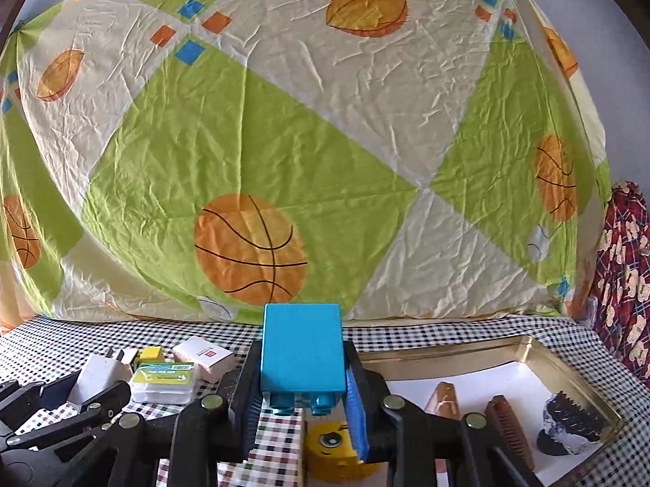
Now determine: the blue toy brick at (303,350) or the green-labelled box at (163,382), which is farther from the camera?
the green-labelled box

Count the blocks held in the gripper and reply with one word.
One

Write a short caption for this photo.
Robot gripper holding a toy block

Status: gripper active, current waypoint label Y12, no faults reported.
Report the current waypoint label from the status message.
Waypoint Y12

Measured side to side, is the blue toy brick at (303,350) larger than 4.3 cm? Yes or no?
no

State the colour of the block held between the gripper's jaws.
The block in the gripper is blue.

